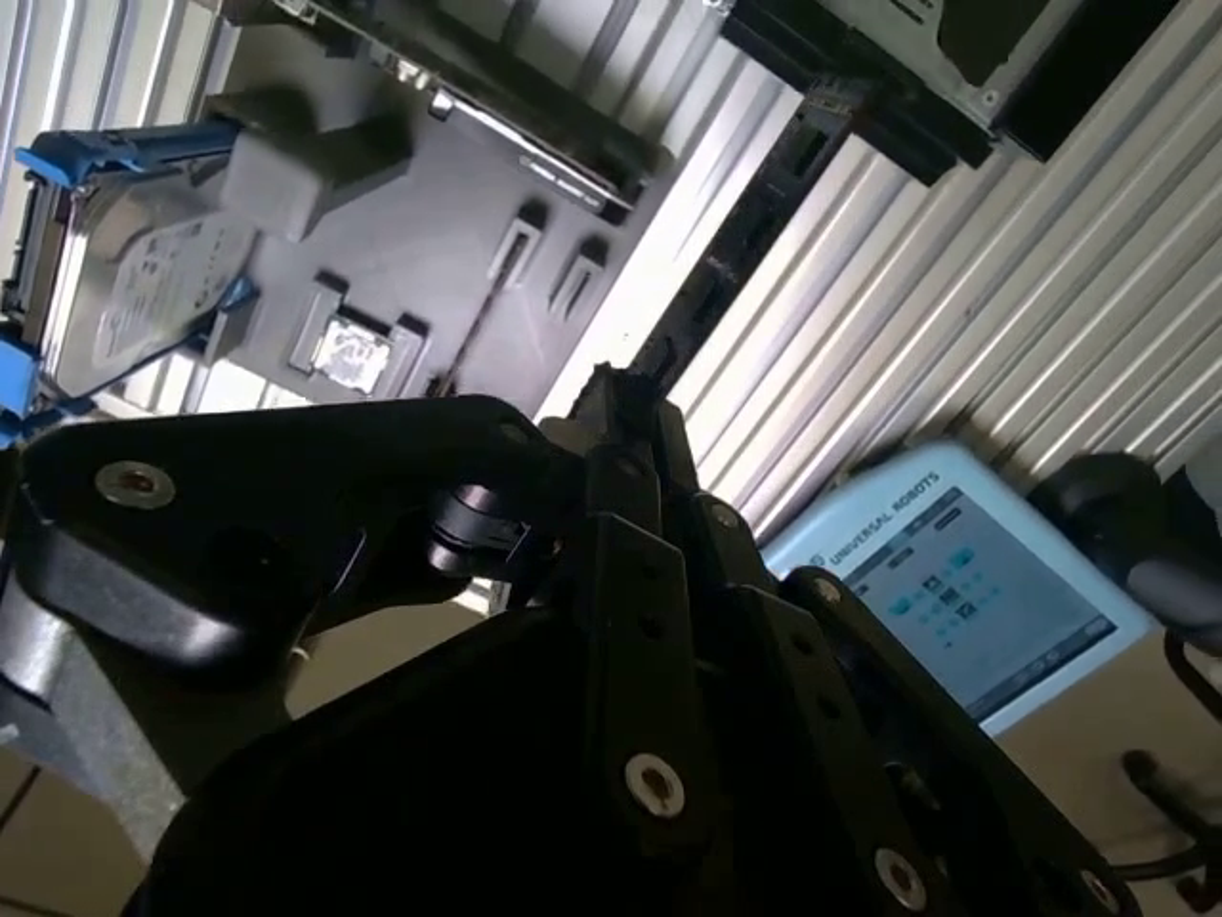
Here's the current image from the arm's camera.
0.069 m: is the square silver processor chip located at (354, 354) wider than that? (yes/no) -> No
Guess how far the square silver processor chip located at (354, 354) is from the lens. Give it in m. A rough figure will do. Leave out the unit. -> 0.41
